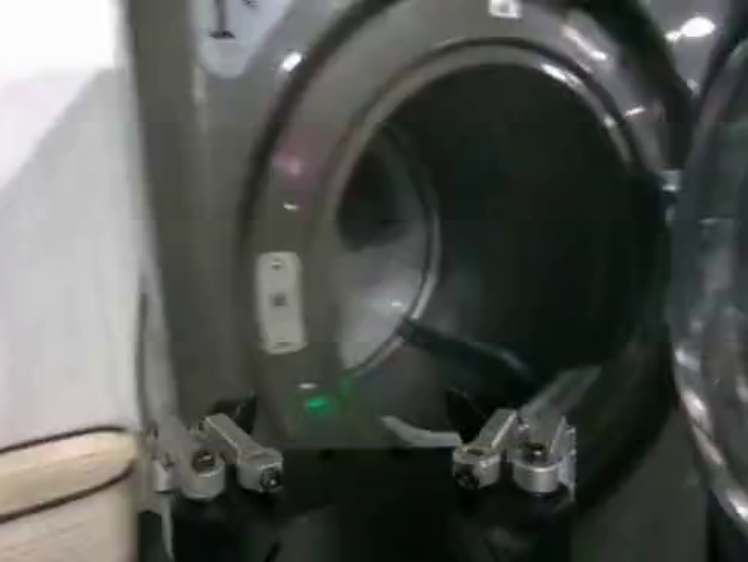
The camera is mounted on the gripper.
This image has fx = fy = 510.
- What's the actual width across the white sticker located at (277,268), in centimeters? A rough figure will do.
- 4 centimeters
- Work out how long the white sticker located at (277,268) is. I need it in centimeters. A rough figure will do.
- 9 centimeters
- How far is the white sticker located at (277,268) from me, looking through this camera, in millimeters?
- 433 millimeters
